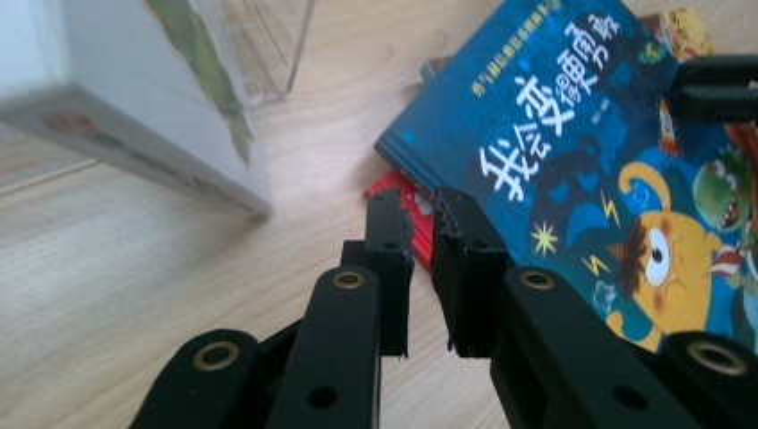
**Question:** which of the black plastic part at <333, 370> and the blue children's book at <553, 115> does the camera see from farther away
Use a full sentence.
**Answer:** Between the black plastic part at <333, 370> and the blue children's book at <553, 115>, the object deeper in the scene is the blue children's book.

